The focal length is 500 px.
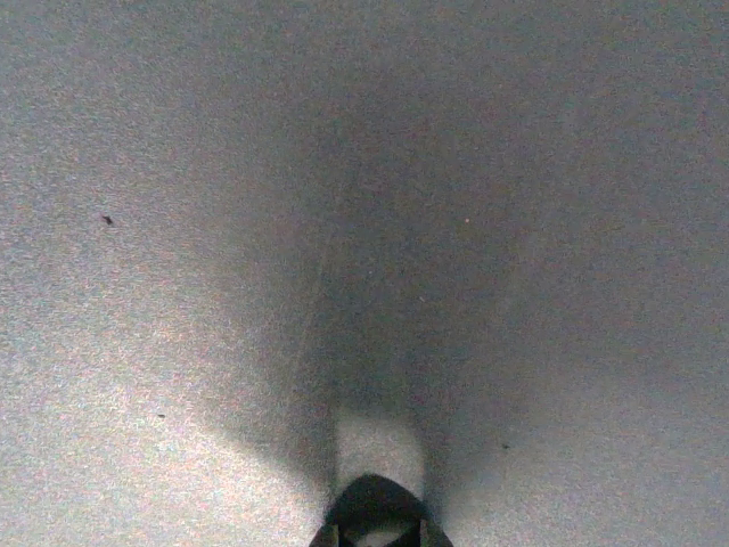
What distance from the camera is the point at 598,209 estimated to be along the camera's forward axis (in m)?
0.091

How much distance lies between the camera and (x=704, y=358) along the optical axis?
0.323ft

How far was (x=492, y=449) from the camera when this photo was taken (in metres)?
0.103

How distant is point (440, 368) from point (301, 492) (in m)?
0.041

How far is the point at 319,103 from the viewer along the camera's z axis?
8.5 centimetres

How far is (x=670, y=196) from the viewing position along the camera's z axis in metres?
0.090

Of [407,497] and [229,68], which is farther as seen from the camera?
[407,497]

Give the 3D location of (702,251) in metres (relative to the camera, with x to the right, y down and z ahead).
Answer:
(0.065, -0.004, 0.093)

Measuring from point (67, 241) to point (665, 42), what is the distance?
0.112 m

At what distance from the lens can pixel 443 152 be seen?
0.088 m

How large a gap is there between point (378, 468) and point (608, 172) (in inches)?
2.92

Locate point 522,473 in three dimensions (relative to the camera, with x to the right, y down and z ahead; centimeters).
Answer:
(3.4, 4.3, 10.5)

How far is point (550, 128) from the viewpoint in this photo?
0.087m

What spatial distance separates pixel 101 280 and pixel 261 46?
5.2cm

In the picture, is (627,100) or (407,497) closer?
(627,100)

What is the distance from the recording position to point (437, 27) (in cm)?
8.2

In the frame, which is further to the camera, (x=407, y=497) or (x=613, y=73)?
(x=407, y=497)

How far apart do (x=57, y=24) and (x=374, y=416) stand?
9.1cm

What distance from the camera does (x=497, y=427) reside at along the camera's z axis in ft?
0.335

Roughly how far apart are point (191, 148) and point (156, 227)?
0.016 metres

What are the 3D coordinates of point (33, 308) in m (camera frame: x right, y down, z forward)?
(-0.063, 0.007, 0.094)
